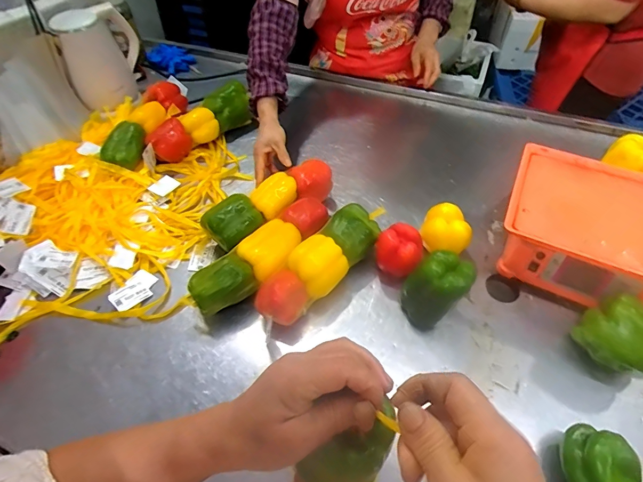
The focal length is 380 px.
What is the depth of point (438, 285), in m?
0.562
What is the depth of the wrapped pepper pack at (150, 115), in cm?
90.5
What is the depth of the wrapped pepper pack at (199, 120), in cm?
92.5
